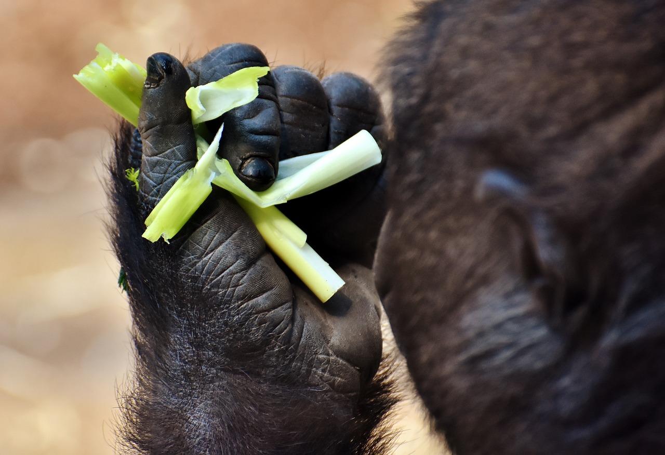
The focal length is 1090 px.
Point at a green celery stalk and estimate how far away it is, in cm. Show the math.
Location: (217, 171)
Endpoints: (90, 64), (342, 280)
Size in the image = sqrt((342 - 90)^2 + (280 - 64)^2) = 332 px
Physical size: about 18.8 cm
Depth = focal length * physical size / size in the image = 1090 * 18.8 / 332 = 61.7 cm
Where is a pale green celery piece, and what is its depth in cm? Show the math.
Location: (308, 173)
Endpoints: (217, 185), (380, 152)
Size in the image = sqrt((380 - 217)^2 + (185 - 152)^2) = 166 px
Physical size: about 9.6 cm
Depth = focal length * physical size / size in the image = 1090 * 9.6 / 166 = 63.0 cm
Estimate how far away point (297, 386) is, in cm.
64.5
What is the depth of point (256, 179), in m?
0.60
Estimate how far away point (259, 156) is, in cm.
60.3
